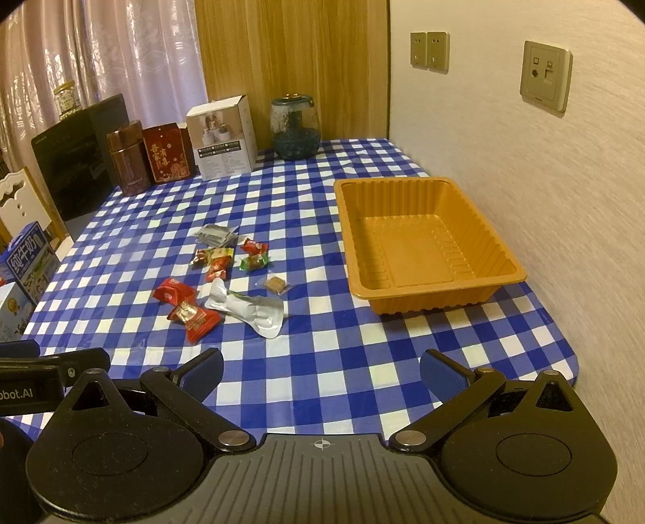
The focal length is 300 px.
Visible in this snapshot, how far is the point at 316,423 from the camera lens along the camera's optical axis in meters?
0.272

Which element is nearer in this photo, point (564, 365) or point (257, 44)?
point (564, 365)

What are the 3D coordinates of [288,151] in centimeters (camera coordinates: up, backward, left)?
(32.7, -72.9, 8.5)

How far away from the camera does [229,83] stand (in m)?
0.670

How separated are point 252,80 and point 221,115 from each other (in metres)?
0.177

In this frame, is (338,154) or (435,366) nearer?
(435,366)

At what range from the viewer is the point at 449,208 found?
48.0cm

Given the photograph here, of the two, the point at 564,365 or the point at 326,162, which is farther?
the point at 326,162

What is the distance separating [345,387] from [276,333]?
10.8 centimetres

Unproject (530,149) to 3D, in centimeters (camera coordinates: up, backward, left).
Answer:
(18.2, -32.0, -29.5)

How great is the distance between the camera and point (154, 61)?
114.4 centimetres

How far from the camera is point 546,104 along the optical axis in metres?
0.256

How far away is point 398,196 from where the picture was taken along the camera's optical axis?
1.663 ft

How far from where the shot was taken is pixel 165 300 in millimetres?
407

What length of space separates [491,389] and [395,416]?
22.4 centimetres

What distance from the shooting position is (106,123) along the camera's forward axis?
2.486 ft

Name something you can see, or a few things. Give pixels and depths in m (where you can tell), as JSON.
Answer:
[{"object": "orange plastic tray", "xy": [435, 300], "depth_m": 0.338}, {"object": "red packet", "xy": [194, 315], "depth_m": 0.357}, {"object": "small clear-wrapped brown cube", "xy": [276, 284]}, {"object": "silver pouch", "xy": [248, 308], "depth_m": 0.363}]

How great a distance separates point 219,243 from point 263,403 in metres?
0.290
